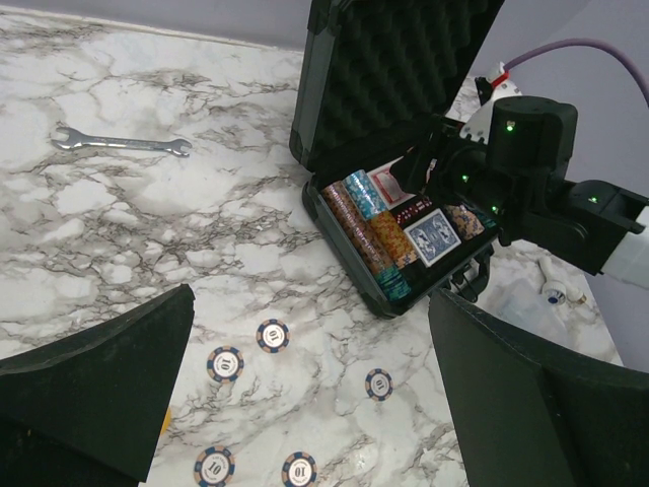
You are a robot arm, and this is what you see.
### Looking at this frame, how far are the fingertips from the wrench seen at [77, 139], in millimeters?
About 445 mm.

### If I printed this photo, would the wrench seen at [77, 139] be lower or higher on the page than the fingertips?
Higher.

